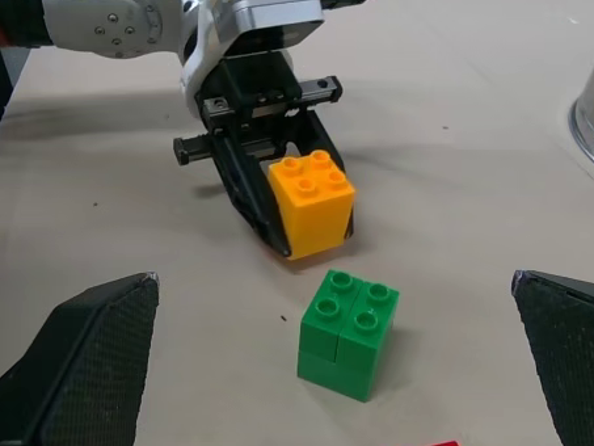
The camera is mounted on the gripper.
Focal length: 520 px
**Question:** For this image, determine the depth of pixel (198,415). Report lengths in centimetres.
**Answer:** approximately 19.9 centimetres

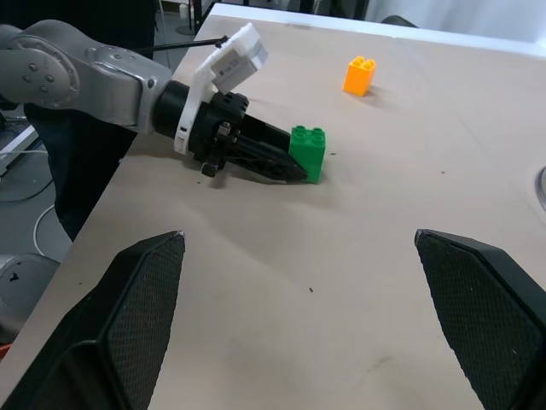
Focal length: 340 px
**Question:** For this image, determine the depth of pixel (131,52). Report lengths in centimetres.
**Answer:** approximately 27.9 centimetres

